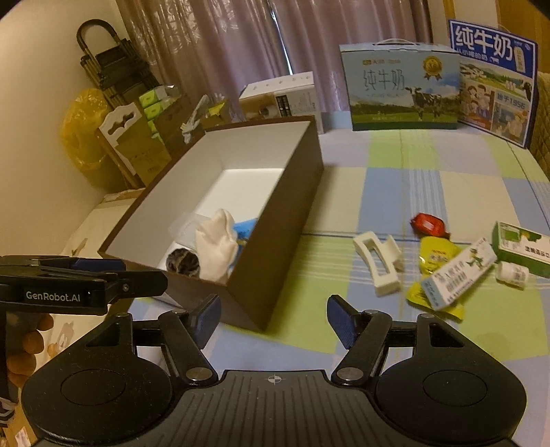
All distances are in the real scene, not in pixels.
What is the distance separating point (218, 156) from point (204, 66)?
1276 mm

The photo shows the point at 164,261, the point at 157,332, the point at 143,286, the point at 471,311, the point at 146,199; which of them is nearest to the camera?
the point at 157,332

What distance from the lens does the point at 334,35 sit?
3.633 feet

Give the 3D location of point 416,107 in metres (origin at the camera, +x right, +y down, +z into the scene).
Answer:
(0.316, -0.267, 0.475)

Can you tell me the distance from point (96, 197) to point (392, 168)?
1.646 metres

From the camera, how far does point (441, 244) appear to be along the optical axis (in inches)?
11.05

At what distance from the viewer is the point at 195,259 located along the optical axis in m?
0.375

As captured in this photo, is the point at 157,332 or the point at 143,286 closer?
the point at 157,332

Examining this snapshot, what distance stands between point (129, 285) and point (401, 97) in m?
0.589

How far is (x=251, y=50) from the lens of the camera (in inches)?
50.89

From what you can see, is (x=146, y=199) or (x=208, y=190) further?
(x=208, y=190)

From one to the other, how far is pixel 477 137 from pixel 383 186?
12.73 inches

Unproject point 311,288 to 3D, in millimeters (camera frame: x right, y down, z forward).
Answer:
(47, 83, 319)

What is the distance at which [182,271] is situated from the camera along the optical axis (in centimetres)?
36.1

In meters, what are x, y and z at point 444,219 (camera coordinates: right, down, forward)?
(0.258, -0.010, 0.331)

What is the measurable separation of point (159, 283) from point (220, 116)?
100.8 cm

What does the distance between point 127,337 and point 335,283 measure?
0.282 metres

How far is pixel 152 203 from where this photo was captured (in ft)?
1.325

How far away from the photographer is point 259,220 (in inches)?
10.18

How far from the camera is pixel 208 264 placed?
0.341 m

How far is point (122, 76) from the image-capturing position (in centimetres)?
133.3

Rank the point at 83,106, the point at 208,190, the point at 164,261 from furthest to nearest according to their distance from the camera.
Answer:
the point at 83,106, the point at 208,190, the point at 164,261

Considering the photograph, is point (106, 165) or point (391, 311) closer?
point (391, 311)
